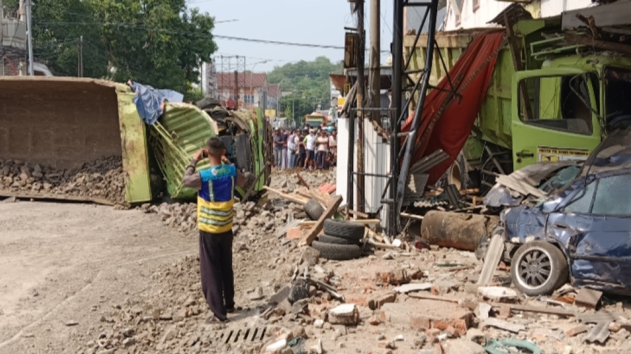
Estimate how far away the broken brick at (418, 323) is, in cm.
636.7
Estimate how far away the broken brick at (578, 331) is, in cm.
608.6
